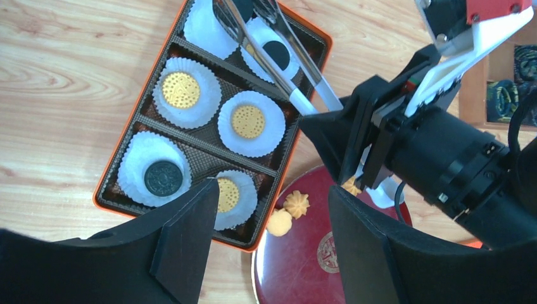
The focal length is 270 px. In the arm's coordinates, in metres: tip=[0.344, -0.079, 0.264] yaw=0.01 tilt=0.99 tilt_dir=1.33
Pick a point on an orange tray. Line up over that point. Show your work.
Orange tray: pixel (211, 159)
Going straight down, the gripper lands at: (210, 179)
Offset right in the picture ~ 0.000 m
Offset up in the picture ~ 0.027 m
Picture right, in the arm's axes = (cos(yaw), sin(yaw)) = (cos(0.01), sin(0.01)) = (1.000, 0.010)
Picture up, in the arm's axes = (-sin(yaw), cos(yaw)) = (-0.010, 1.000)
Move = offset right * picture right + offset up * picture up = 0.000 * (1.000, 0.010) + 0.027 * (-0.010, 1.000) = (0.000, 0.027) m
Target = tip + move = (0.344, -0.079) + (0.000, 0.027) = (0.344, -0.052) m
Length of the move = sqrt(0.000**2 + 0.027**2) = 0.027 m
Lined up already (within 0.02 m)? 0.027 >= 0.02, so no
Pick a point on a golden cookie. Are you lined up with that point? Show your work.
Golden cookie: pixel (182, 92)
Going straight down, the gripper lands at: (210, 179)
Offset right in the picture ~ -0.043 m
Offset up in the picture ~ 0.113 m
Picture right, in the arm's axes = (cos(yaw), sin(yaw)) = (cos(0.01), sin(0.01)) = (1.000, 0.010)
Picture up, in the arm's axes = (-sin(yaw), cos(yaw)) = (-0.010, 1.000)
Move = offset right * picture right + offset up * picture up = -0.043 * (1.000, 0.010) + 0.113 * (-0.010, 1.000) = (-0.044, 0.113) m
Target = tip + move = (0.344, -0.079) + (-0.044, 0.113) = (0.300, 0.034) m
Length of the move = sqrt((-0.044)**2 + 0.113**2) = 0.121 m
Lined up (within 0.02 m)? 0.121 >= 0.02, so no
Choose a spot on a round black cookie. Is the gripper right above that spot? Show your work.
Round black cookie: pixel (163, 177)
Going straight down, the gripper lands at: (210, 179)
Offset right in the picture ~ -0.061 m
Offset up in the picture ~ 0.003 m
Picture right, in the arm's axes = (cos(yaw), sin(yaw)) = (cos(0.01), sin(0.01)) = (1.000, 0.010)
Picture up, in the arm's axes = (-sin(yaw), cos(yaw)) = (-0.010, 1.000)
Move = offset right * picture right + offset up * picture up = -0.061 * (1.000, 0.010) + 0.003 * (-0.010, 1.000) = (-0.061, 0.002) m
Target = tip + move = (0.344, -0.079) + (-0.061, 0.002) = (0.283, -0.077) m
Length of the move = sqrt((-0.061)**2 + 0.002**2) = 0.061 m
Lined up (within 0.02 m)? 0.061 >= 0.02, so no
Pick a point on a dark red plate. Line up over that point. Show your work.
Dark red plate: pixel (295, 269)
Going straight down, the gripper lands at: (210, 179)
Offset right in the picture ~ 0.136 m
Offset up in the picture ~ -0.138 m
Picture right, in the arm's axes = (cos(yaw), sin(yaw)) = (cos(0.01), sin(0.01)) = (1.000, 0.010)
Picture up, in the arm's axes = (-sin(yaw), cos(yaw)) = (-0.010, 1.000)
Move = offset right * picture right + offset up * picture up = 0.136 * (1.000, 0.010) + (-0.138) * (-0.010, 1.000) = (0.137, -0.137) m
Target = tip + move = (0.344, -0.079) + (0.137, -0.137) = (0.481, -0.216) m
Length of the move = sqrt(0.137**2 + (-0.137)**2) = 0.194 m
Lined up already (within 0.02 m)? 0.194 >= 0.02, so no
